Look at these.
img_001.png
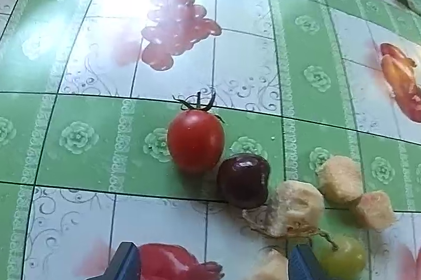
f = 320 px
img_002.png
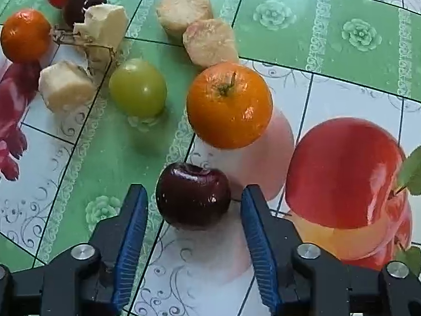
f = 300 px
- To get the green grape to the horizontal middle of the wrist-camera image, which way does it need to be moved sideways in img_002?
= right
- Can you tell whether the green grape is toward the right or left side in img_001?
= right
